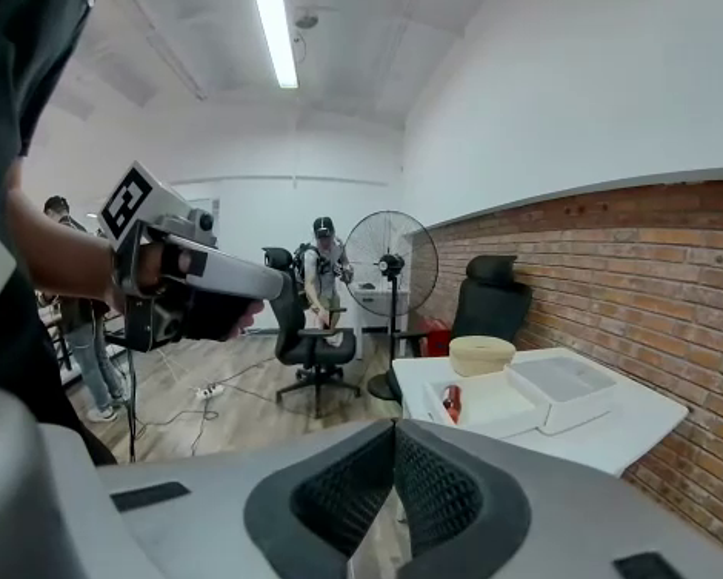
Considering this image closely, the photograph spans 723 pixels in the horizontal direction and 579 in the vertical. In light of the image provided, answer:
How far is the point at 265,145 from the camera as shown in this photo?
300.4 cm

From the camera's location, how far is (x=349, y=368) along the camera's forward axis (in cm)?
231.9

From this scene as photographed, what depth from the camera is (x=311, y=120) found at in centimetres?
301.1

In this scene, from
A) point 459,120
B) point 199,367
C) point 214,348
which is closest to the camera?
point 459,120

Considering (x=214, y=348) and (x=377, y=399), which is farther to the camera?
(x=214, y=348)

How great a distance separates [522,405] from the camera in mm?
439

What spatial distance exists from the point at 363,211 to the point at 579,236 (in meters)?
2.764

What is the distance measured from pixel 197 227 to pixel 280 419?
166.8cm

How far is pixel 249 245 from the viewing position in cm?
315.0

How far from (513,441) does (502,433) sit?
1.31 inches

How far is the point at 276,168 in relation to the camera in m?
3.062

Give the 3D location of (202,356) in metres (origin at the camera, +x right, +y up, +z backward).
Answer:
(-1.921, -0.755, -2.512)

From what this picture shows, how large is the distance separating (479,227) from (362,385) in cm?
163.1

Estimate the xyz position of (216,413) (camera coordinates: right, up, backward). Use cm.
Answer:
(-112.8, -90.3, -152.2)

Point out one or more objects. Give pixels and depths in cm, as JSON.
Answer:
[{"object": "box", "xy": [509, 404], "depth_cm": 45.8}, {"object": "bottle", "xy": [454, 401], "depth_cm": 45.9}]

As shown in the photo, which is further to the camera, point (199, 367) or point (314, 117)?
point (314, 117)

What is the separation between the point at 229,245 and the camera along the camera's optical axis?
3.129 metres

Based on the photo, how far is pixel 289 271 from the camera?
195.0 centimetres
